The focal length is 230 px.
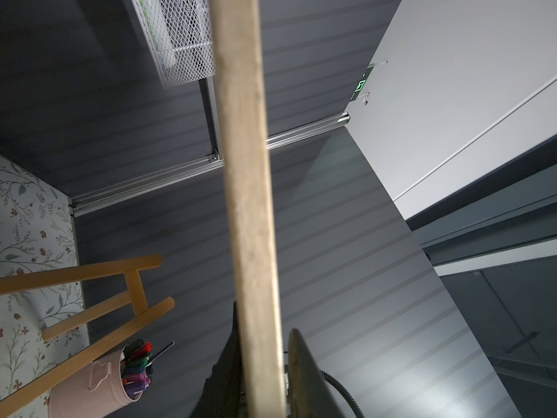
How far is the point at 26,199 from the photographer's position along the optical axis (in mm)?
456

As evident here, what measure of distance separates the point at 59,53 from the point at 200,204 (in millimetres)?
436

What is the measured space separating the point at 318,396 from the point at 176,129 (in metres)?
0.66

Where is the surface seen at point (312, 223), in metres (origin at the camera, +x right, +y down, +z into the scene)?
(0.104, 0.042, 0.741)

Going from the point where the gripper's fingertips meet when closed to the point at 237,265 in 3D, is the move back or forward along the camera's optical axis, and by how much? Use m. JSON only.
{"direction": "back", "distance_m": 0.037}

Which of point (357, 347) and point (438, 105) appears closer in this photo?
point (357, 347)

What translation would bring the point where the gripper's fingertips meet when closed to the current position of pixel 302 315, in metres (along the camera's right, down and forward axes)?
(0.069, 0.222, 0.550)

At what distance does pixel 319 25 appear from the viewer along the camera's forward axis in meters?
0.53

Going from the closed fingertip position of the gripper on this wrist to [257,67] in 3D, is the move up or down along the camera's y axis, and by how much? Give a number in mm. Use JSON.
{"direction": "up", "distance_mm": 80}

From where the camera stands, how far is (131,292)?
0.34m

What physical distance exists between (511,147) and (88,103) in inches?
77.60

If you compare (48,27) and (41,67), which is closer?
(48,27)

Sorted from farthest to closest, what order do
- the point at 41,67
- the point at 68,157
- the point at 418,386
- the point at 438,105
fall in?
1. the point at 438,105
2. the point at 418,386
3. the point at 68,157
4. the point at 41,67

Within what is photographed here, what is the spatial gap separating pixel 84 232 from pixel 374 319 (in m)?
0.85

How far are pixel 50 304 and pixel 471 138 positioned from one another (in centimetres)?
211.7

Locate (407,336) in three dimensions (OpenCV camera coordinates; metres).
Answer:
(0.352, 0.327, 0.666)

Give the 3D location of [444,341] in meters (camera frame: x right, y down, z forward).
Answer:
(0.454, 0.341, 0.675)

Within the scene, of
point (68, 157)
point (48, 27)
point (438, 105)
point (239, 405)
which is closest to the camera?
point (239, 405)

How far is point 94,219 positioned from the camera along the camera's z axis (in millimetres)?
654

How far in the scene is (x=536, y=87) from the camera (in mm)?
1247

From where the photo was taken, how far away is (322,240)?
72.5cm

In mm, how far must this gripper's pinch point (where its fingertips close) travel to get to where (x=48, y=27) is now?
516

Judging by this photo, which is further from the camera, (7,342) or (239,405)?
(7,342)

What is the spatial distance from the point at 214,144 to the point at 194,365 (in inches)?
22.66

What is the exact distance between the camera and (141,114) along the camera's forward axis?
20.51 inches

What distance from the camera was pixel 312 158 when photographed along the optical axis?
32.39 inches

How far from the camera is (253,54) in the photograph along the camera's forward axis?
51mm
